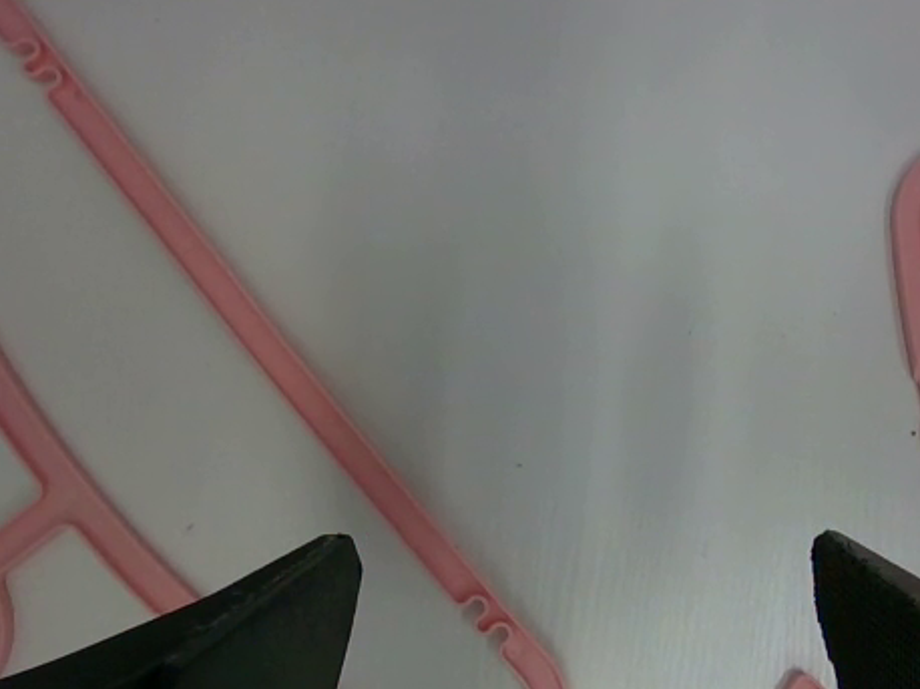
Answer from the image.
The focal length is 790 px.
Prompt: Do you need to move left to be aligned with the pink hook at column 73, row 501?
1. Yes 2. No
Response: 1

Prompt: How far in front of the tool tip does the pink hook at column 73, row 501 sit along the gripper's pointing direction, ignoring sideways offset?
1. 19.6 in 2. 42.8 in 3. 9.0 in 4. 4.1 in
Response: 4

